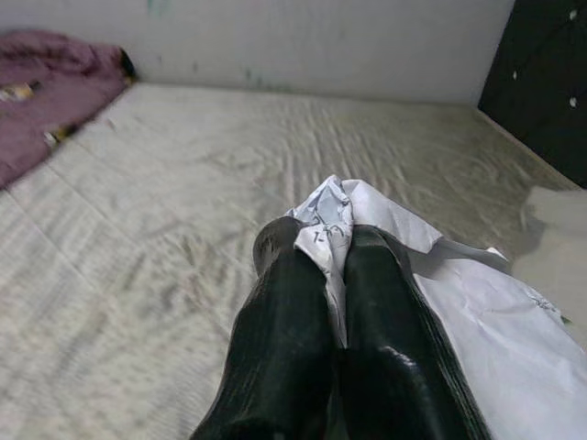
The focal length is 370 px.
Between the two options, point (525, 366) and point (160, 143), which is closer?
point (525, 366)

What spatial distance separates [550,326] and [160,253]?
583 mm

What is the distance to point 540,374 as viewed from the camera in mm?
86

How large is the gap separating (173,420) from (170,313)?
148 millimetres

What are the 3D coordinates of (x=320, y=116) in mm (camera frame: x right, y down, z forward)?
(86, -310, 1149)

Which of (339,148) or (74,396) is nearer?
(74,396)

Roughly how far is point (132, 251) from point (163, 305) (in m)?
0.134

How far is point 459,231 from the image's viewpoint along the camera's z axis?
2.395ft

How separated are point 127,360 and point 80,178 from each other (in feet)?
1.557

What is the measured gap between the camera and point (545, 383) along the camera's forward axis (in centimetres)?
8.3

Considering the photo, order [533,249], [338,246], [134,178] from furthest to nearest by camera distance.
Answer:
[134,178] → [533,249] → [338,246]

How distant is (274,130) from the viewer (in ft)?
3.403

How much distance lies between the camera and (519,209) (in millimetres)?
815

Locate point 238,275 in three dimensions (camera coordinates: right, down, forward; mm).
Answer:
(-85, 90, 583)

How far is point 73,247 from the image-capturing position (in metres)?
0.606

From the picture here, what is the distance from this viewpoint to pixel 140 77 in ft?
4.210

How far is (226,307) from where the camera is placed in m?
0.531

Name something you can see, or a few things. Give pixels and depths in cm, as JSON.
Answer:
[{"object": "crumpled white paper", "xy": [439, 285], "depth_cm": 10.9}]
